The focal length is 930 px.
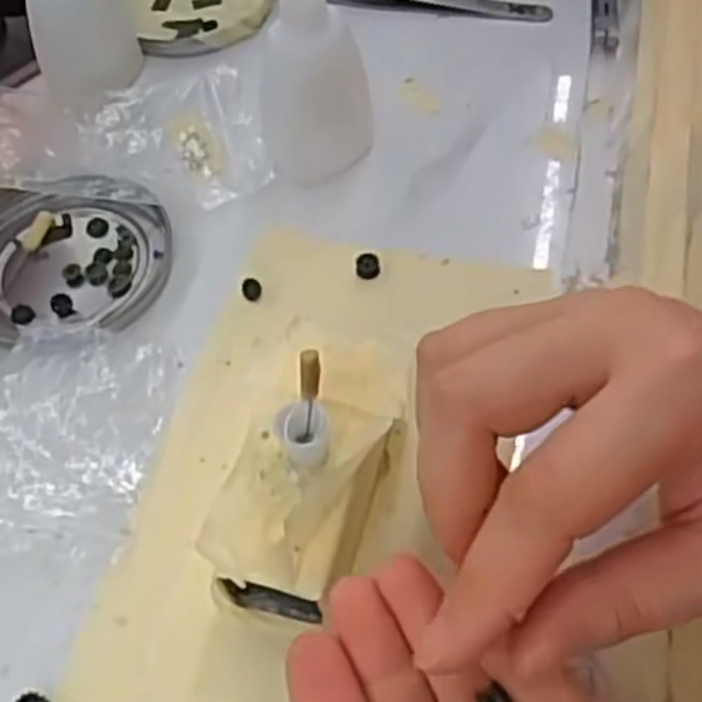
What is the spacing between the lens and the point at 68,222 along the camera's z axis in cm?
35.9

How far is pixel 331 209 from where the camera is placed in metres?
0.354

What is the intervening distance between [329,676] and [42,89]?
27.4cm

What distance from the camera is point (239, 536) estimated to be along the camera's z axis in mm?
244

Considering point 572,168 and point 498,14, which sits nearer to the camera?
point 572,168

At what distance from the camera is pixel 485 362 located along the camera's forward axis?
20.9cm

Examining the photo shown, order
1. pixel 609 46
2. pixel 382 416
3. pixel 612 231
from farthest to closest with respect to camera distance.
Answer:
1. pixel 609 46
2. pixel 612 231
3. pixel 382 416

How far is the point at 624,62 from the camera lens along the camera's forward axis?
15.19 inches

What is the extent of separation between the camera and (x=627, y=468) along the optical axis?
0.191 m

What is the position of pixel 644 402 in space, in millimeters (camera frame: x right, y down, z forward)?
(61, 10, 192)

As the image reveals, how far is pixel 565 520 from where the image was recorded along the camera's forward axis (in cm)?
19.2

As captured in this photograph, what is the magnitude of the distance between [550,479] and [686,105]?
0.231 m

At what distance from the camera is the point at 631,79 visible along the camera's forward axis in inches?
14.90

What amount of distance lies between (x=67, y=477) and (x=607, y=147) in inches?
9.28

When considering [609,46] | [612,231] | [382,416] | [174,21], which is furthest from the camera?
[174,21]

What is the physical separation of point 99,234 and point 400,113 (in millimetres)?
133

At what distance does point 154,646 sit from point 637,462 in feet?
0.493

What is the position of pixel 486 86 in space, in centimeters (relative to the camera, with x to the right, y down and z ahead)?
(5.8, -11.3, 38.9)

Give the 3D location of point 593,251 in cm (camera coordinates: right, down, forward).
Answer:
(8.8, -3.7, 33.5)

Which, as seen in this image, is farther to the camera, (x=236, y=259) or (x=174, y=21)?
(x=174, y=21)

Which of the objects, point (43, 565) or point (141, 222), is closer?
point (43, 565)

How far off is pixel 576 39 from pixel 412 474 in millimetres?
220

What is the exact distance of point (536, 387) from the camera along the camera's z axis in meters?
0.203
